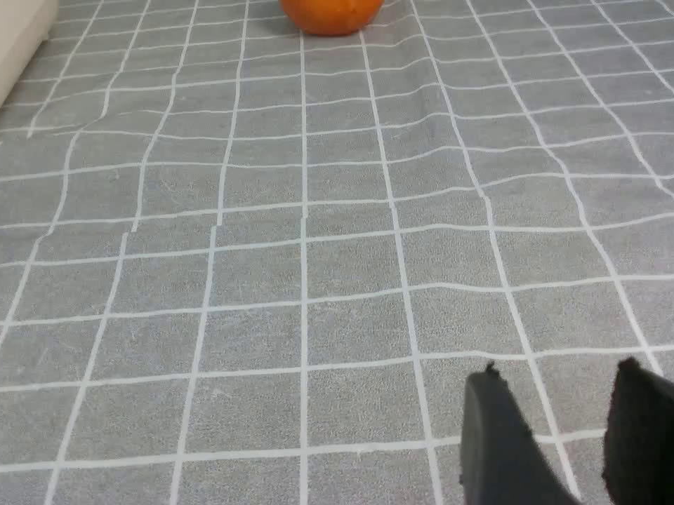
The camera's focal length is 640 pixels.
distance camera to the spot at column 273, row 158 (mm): 392
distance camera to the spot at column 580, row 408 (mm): 248
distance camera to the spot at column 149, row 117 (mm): 436
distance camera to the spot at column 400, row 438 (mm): 242
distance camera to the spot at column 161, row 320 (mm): 297
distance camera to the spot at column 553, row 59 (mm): 461
